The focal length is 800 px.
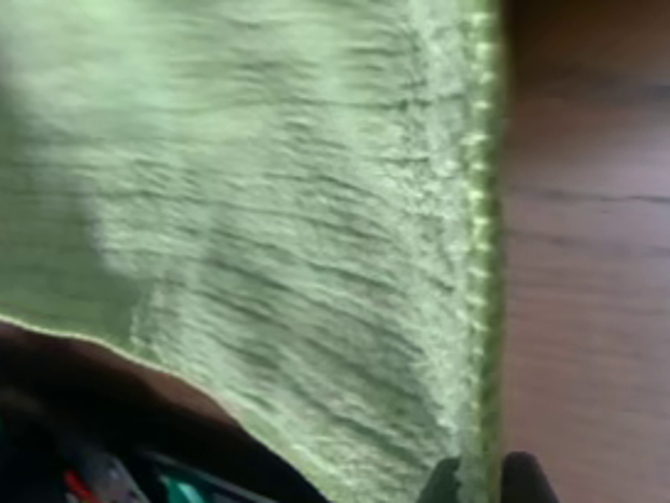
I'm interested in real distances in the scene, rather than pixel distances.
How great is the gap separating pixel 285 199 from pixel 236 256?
0.102ft

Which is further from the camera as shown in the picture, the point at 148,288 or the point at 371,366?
the point at 148,288

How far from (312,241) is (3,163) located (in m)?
0.130

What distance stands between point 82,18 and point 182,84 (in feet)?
0.129

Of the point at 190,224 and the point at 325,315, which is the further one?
the point at 190,224

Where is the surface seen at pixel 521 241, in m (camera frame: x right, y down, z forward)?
(0.040, -0.002, 0.165)

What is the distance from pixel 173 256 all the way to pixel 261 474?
0.388ft

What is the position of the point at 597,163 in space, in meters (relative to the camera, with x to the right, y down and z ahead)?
(0.048, -0.016, 0.139)

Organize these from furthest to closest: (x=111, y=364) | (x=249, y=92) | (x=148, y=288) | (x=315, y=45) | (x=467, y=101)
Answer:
(x=111, y=364) → (x=148, y=288) → (x=249, y=92) → (x=315, y=45) → (x=467, y=101)

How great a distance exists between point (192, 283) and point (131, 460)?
0.554ft

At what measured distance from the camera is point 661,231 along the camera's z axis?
13.9 cm

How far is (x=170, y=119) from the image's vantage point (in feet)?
0.725

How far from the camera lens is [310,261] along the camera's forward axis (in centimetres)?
20.7

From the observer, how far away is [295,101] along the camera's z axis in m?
0.181

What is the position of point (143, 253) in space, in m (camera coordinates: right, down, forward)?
(-0.056, 0.000, 0.253)

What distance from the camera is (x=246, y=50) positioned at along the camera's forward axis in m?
0.183

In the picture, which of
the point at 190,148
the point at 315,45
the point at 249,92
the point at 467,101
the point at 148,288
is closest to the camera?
the point at 467,101

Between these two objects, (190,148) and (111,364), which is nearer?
(190,148)

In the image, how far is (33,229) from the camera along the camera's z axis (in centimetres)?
27.7

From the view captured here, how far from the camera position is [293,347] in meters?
0.221

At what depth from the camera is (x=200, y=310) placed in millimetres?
242

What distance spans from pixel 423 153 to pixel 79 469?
1.076ft

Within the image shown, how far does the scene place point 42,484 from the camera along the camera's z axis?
43.6 centimetres
